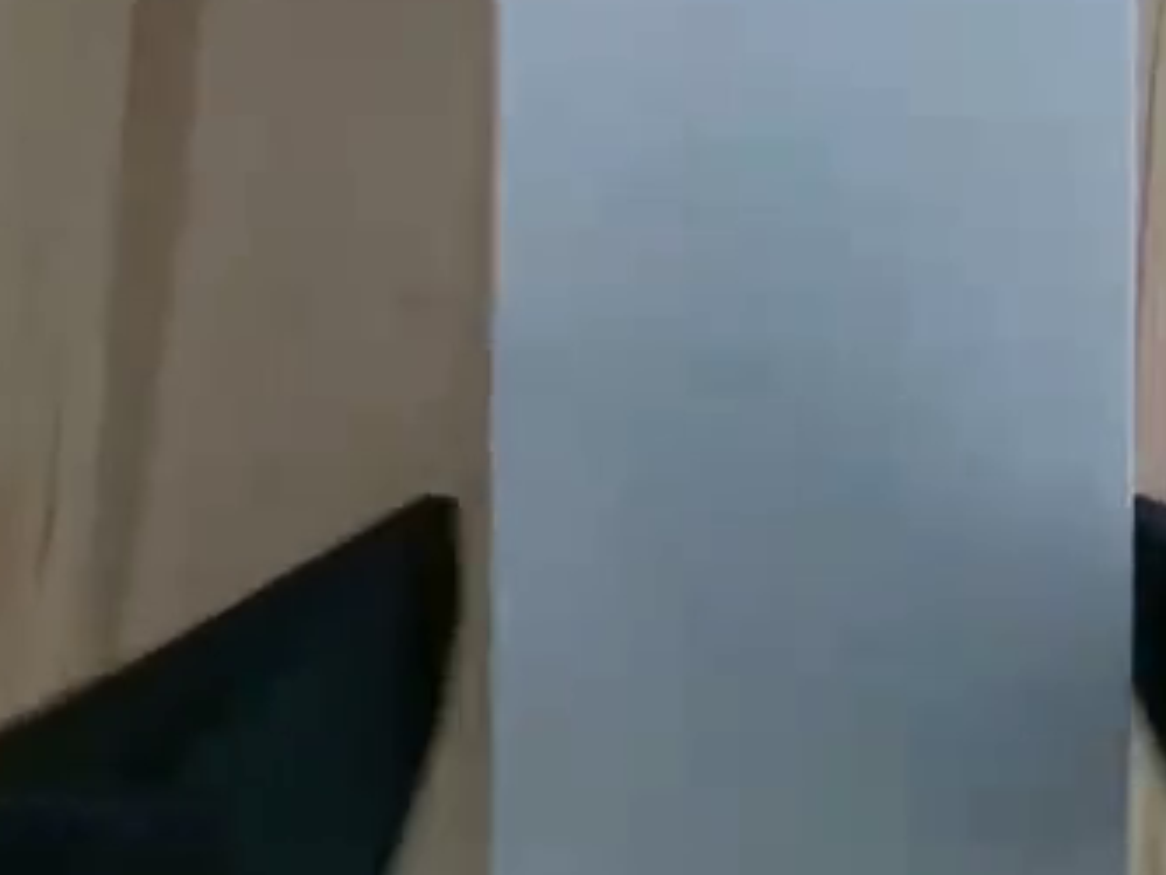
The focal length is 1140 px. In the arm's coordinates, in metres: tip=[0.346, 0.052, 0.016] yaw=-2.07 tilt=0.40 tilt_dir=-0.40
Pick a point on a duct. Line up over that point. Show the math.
Duct: pixel (810, 250)
Spot straight below the gripper: (792, 552)
Error right in the image ~ 0.000 m
Error up in the image ~ 0.026 m
Image right, in the arm's axes = (cos(yaw), sin(yaw)) = (cos(-2.07), sin(-2.07)) = (-0.479, -0.878)
Image up, in the arm's axes = (-sin(yaw), cos(yaw)) = (0.878, -0.479)
Move = error right * image right + error up * image up = 0.000 * (-0.479, -0.878) + 0.026 * (0.878, -0.479) = (0.023, -0.012) m
Goal = tip + move = (0.346, 0.052) + (0.023, -0.012) = (0.369, 0.040) m
Distance to move = sqrt(0.023**2 + (-0.012)**2) = 0.026 m
Lined up before the move (within 0.02 m)? 0.026 >= 0.02, so no
